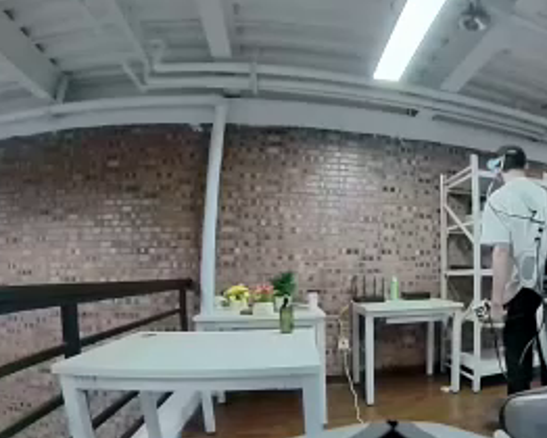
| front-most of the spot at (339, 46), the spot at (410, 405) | the spot at (410, 405) |
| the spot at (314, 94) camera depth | 2.83 m |
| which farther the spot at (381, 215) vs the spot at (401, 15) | the spot at (381, 215) |
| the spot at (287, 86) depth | 2.78 m |
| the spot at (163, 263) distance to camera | 2.75 m |
